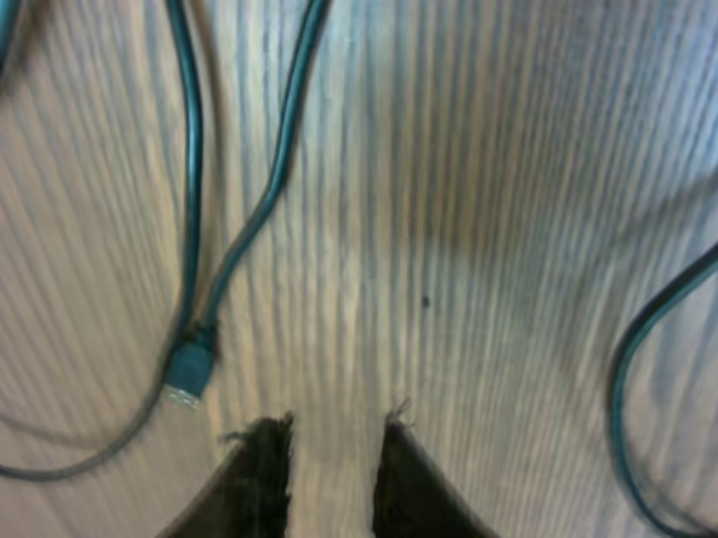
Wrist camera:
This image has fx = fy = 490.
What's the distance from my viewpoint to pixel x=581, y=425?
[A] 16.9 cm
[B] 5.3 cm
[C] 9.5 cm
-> [A]
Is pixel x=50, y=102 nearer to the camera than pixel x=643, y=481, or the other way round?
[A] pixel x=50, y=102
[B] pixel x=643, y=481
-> [A]
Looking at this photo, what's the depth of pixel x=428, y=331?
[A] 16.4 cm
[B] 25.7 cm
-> [A]
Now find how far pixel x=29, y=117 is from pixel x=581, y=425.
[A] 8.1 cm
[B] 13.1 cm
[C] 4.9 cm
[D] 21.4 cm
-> [D]
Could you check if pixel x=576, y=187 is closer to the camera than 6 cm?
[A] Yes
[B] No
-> [B]
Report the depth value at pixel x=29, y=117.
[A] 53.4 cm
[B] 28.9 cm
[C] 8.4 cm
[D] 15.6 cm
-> [D]
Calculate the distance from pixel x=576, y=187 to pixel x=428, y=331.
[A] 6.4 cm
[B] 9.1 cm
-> [A]
